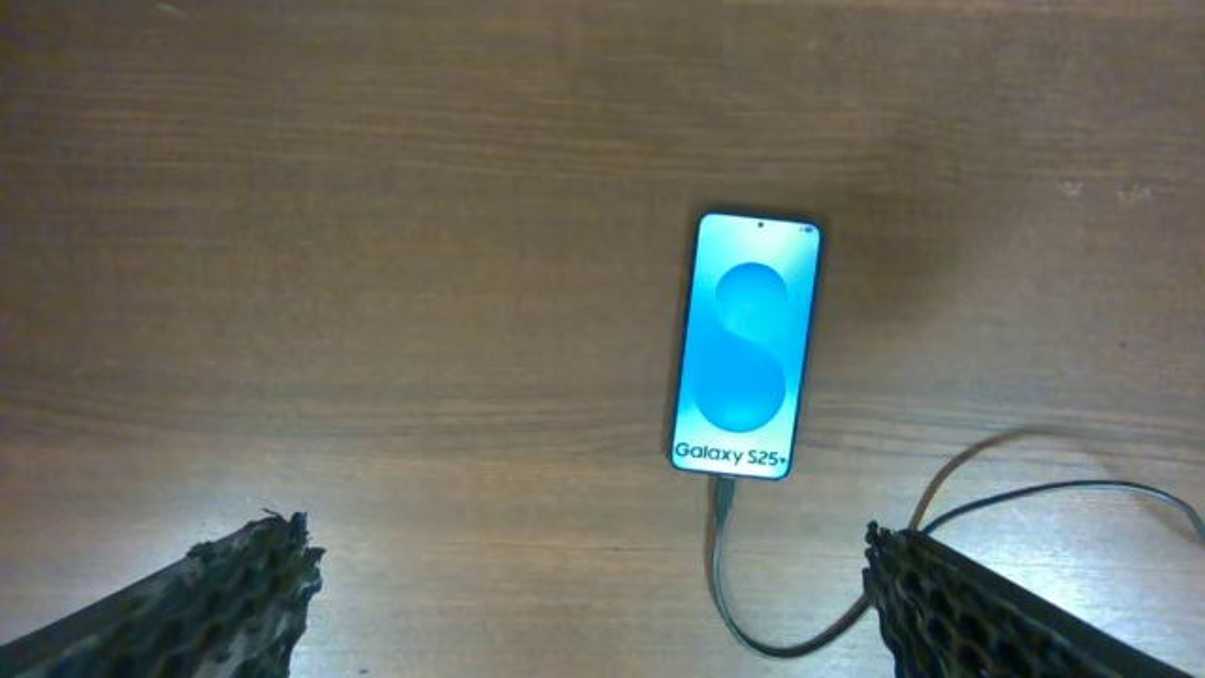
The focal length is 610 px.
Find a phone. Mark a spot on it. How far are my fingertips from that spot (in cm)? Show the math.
Where the fingertips would meet: pixel (597, 557), depth: about 9.5 cm
Phone: pixel (750, 302), depth: about 36.9 cm
Forward = object depth - fingertip depth = 36.9 - 9.5 = 27.4 cm
Right of the fingertips: about 8.9 cm
Down from the fingertips: about -5.7 cm
Distance = sqrt(forward^2 + right^2 + down^2) = sqrt(27.4^2 + 8.9^2 + (-5.7)^2) = 29.4 cm
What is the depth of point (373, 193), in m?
0.37
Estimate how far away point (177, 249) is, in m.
0.37
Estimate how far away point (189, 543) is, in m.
0.39
